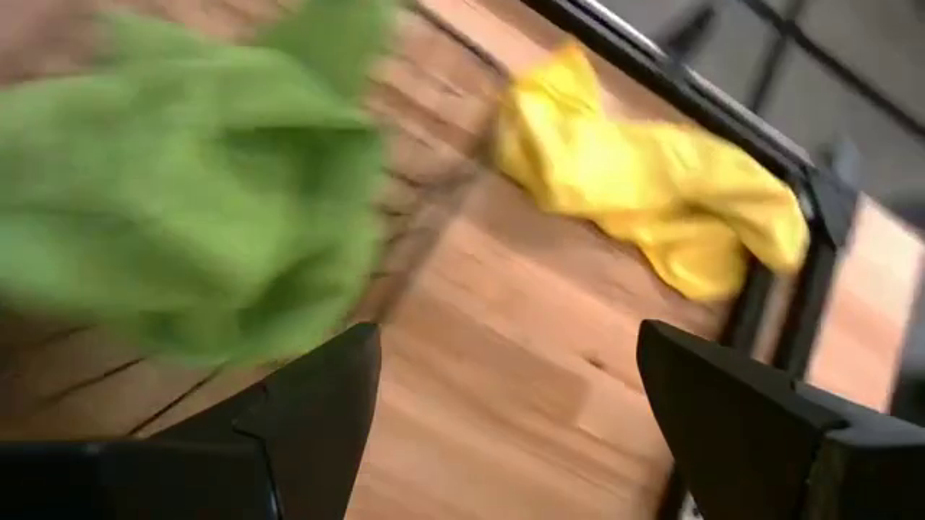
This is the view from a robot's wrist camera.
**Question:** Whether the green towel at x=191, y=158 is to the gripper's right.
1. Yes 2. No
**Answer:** 2

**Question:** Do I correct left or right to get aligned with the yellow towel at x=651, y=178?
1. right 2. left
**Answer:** 1

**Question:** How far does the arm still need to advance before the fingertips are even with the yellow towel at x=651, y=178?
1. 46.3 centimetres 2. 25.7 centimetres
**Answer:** 2

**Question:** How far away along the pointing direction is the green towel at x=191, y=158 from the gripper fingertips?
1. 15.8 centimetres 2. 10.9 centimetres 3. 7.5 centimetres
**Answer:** 2

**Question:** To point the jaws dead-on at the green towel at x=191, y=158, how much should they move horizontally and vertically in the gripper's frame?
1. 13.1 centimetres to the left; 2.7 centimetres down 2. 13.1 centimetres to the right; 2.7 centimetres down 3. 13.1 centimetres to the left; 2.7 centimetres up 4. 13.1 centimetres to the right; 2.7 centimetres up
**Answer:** 3

